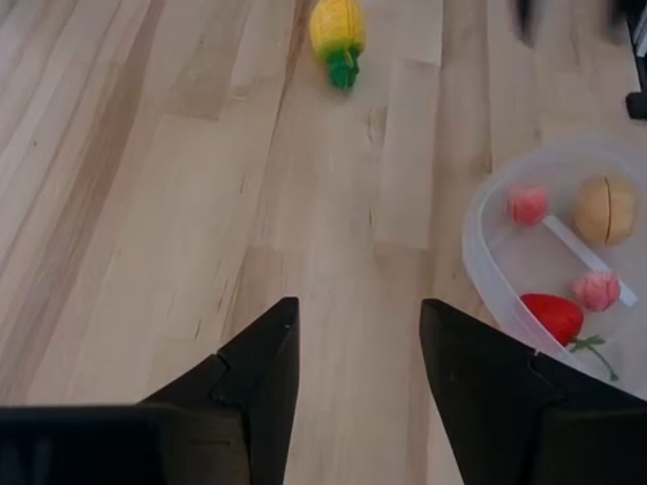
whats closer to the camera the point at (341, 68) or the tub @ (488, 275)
The tub @ (488, 275)
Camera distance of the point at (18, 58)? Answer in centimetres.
37.4 cm
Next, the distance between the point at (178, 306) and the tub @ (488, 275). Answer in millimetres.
211 mm
